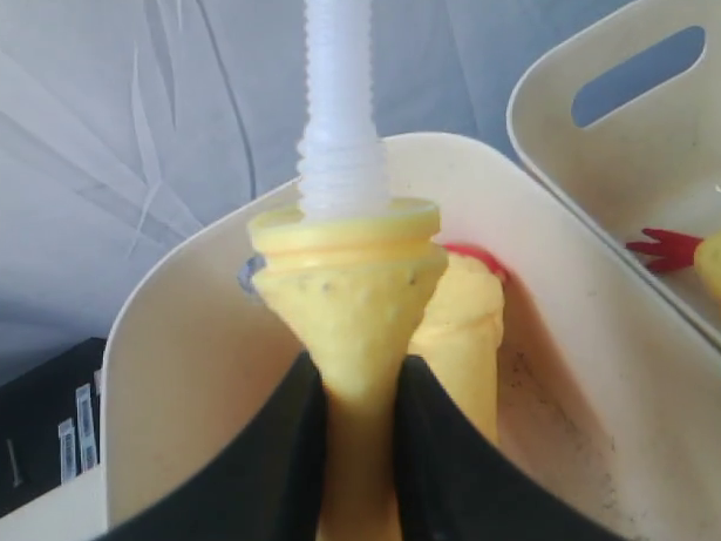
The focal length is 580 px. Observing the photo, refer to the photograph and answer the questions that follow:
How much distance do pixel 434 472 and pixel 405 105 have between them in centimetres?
39.6

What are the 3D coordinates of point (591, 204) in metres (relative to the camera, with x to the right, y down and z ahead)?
(0.128, -0.036, 0.321)

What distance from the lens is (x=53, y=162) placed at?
1.263 ft

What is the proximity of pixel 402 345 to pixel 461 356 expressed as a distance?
14.4cm

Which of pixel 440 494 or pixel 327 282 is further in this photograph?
pixel 327 282

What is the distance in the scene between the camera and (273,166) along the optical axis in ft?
1.446

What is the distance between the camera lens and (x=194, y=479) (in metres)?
0.074

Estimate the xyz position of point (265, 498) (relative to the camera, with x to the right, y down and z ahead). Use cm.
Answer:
(-1.1, 2.6, 6.9)

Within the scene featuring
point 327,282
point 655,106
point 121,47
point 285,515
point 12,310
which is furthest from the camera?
point 12,310

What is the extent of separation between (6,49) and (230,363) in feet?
0.731

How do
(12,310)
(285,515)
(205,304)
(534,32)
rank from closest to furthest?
(285,515) → (205,304) → (534,32) → (12,310)

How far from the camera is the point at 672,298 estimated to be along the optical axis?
0.166m

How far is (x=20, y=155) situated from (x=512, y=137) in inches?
12.64

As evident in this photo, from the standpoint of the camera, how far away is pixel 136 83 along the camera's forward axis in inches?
14.02

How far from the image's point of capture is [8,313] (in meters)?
0.558

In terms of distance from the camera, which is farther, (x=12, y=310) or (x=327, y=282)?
(x=12, y=310)

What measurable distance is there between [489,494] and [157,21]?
33.9 centimetres

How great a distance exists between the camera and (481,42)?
425 millimetres

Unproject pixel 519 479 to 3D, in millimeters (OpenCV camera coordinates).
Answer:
(20, 26, 75)

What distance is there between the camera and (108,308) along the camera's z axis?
53.1 cm

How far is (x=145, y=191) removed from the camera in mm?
422

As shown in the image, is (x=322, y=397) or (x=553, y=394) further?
(x=553, y=394)

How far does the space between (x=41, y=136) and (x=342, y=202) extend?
34.3cm
